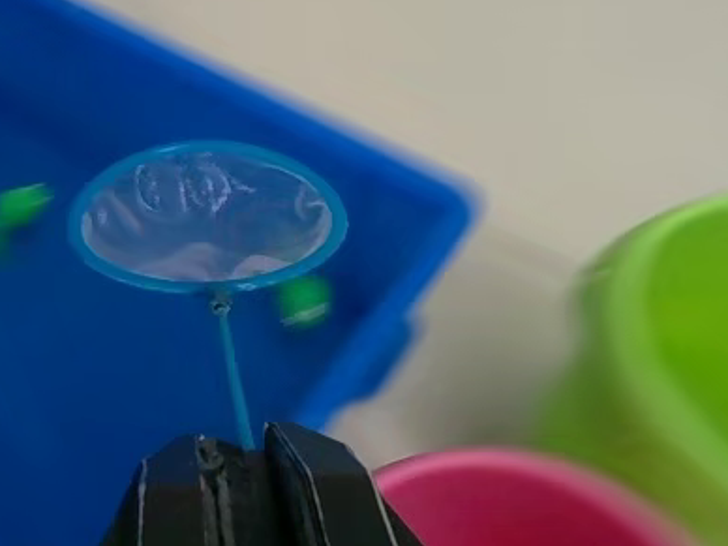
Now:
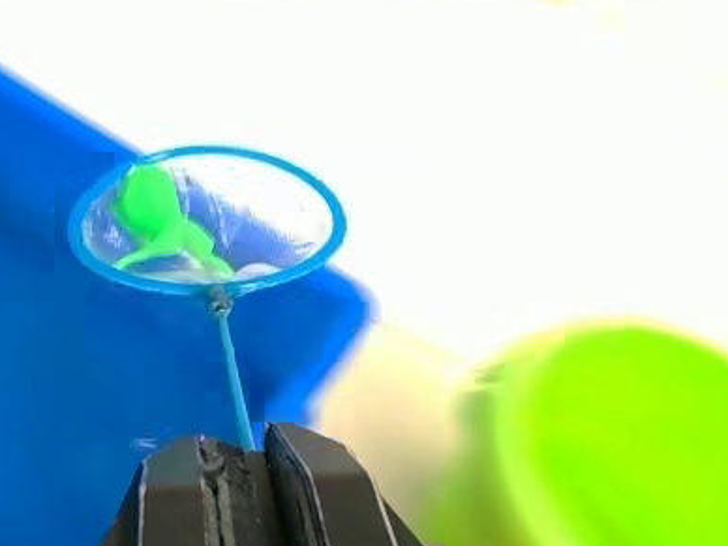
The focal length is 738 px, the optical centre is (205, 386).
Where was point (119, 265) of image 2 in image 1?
moved
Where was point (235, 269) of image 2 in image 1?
moved
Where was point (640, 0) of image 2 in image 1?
out of view
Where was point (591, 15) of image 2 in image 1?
out of view
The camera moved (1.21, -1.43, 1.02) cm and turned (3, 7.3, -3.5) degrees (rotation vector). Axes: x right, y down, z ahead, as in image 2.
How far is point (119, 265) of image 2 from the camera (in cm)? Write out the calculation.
Match in image 1: it moved, so can't triangulate
Depth by eye ~ 19.1 cm
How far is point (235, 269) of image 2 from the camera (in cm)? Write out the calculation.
Match in image 1: it moved, so can't triangulate
Depth by eye ~ 19.8 cm
